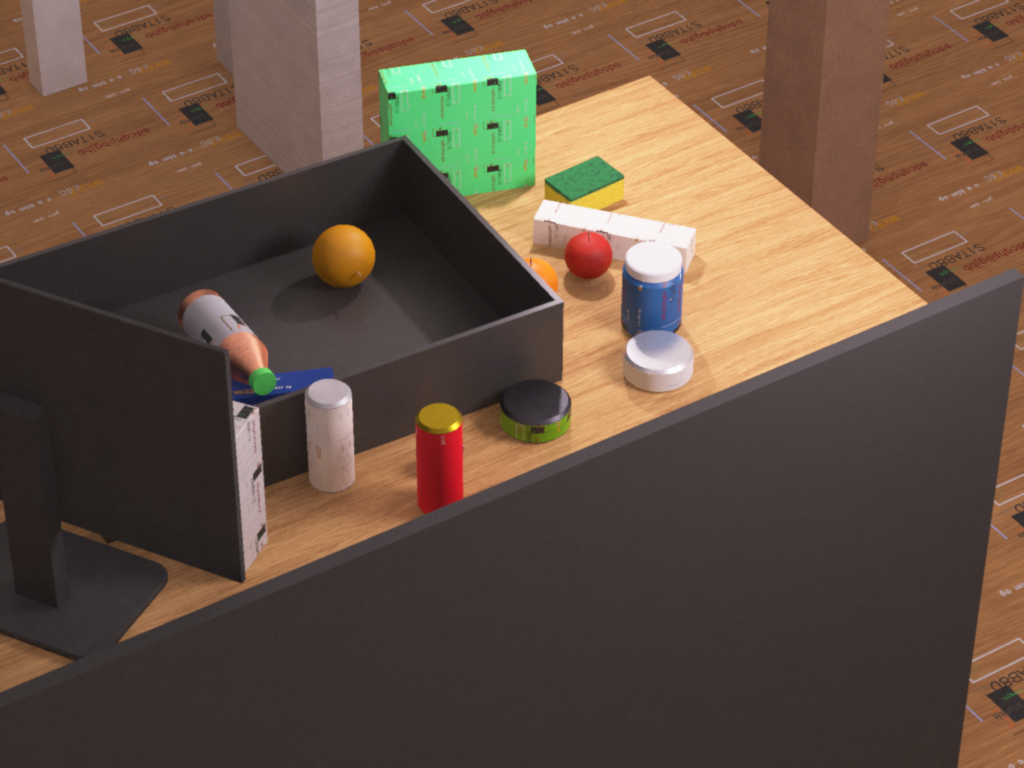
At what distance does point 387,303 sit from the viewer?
12.369ft

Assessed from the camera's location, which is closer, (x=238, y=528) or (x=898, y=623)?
(x=238, y=528)

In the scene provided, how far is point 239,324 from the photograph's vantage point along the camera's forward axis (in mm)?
3606

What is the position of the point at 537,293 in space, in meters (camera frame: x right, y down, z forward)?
(0.031, -0.109, 3.624)

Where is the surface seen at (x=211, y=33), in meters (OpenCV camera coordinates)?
(-0.581, -0.678, 5.836)

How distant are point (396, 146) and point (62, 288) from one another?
0.47 meters

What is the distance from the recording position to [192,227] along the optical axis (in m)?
3.75

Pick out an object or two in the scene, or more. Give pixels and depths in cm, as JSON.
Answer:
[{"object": "sponge", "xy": [586, 185], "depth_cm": 390.5}]

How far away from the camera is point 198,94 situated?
567.2 centimetres

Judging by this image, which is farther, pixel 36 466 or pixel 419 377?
pixel 419 377

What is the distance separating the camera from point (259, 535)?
3.40m

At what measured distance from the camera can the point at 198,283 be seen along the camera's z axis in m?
3.80

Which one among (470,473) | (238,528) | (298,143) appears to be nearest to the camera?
(238,528)

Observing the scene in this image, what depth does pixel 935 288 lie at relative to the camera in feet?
17.10

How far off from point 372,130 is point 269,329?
74.61 inches

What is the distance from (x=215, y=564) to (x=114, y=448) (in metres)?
0.17

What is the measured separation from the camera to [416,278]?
381.0 cm

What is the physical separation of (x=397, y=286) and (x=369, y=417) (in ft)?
1.04
